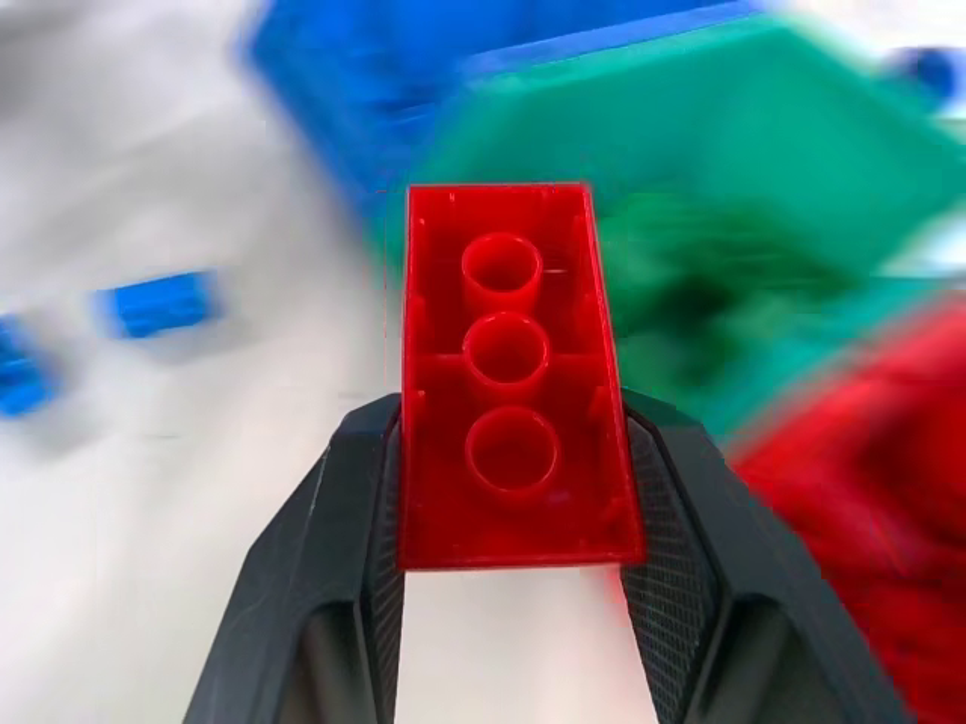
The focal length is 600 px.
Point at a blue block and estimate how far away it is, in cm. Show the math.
Location: (153, 308)
Opposite edges: (155, 280), (167, 330)
Apparent size = √((167 − 155)² + (330 − 280)²) = 51 px
True size ≈ 1.7 cm
Depth = focal length × true size ÷ apparent size = 600 × 1.7 ÷ 51 = 20.0 cm
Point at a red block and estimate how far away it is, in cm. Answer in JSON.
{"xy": [518, 478], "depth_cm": 8.7}
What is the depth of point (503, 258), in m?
0.10
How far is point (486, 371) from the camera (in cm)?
9.5
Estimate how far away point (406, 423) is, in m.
0.08
